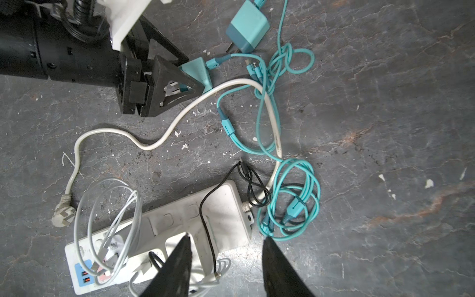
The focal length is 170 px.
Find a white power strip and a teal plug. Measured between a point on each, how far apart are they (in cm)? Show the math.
White power strip: at (170, 221), depth ≈ 23.5 cm
Teal plug: at (248, 28), depth ≈ 21.6 cm
Gap in the image plane ≈ 26.5 cm
Depth gap = 23.5 - 21.6 = 1.9 cm
Distance = √(gap in the image plane² + depth gap²) = √(26.5² + 1.9²) = 26.6 cm
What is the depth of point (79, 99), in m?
0.32
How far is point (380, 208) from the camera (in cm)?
20.4
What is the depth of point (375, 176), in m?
0.21
